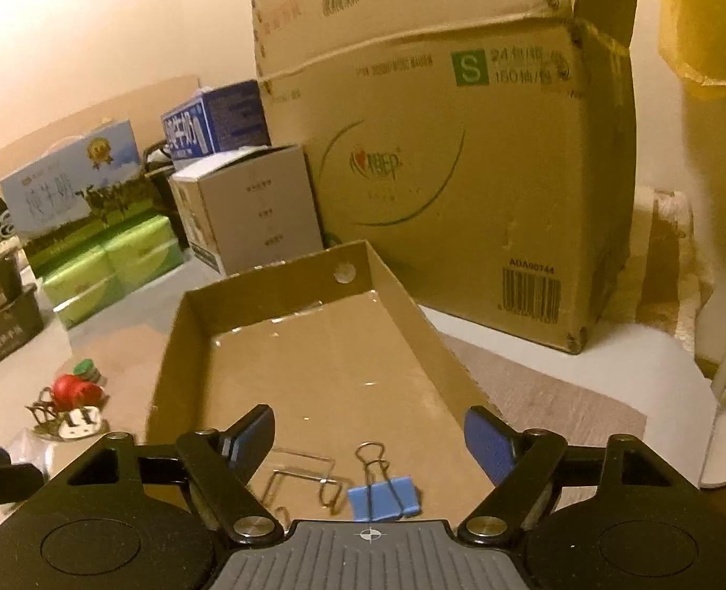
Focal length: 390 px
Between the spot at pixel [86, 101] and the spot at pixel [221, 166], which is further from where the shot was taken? the spot at pixel [86, 101]
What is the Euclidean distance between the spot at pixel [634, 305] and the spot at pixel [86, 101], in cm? approximately 204.8 centimeters
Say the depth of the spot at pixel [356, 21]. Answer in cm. approximately 30.5 centimeters
